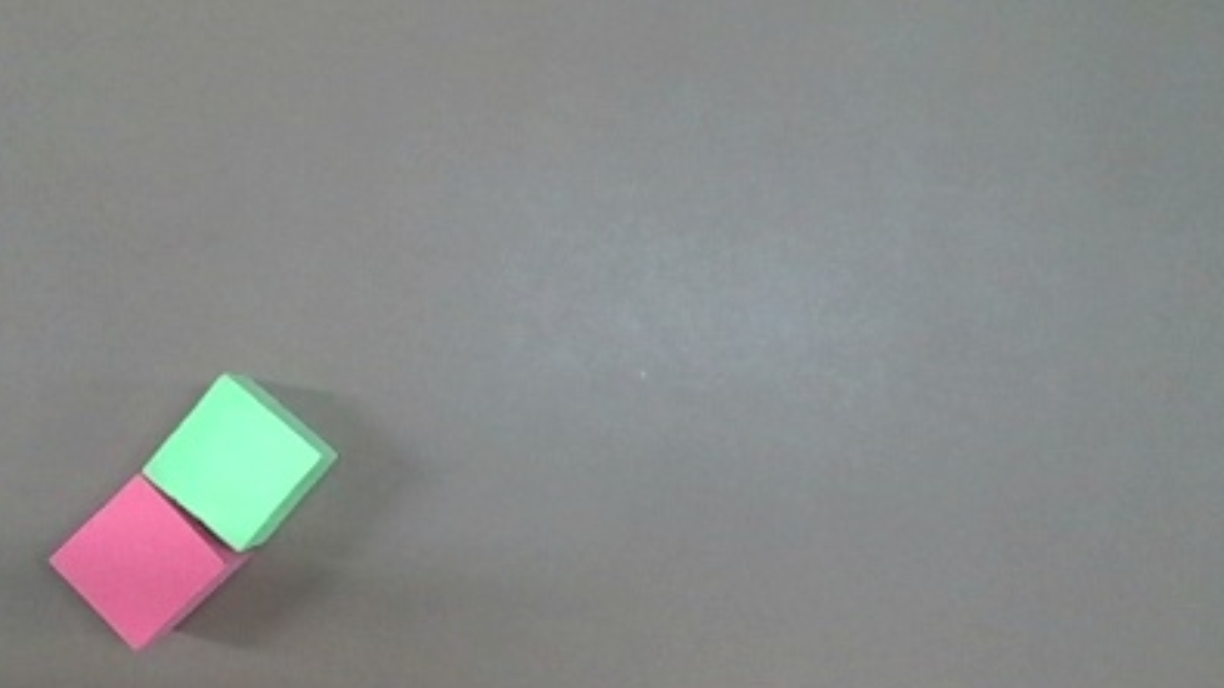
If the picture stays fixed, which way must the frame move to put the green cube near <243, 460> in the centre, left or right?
left
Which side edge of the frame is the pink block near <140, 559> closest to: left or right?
left
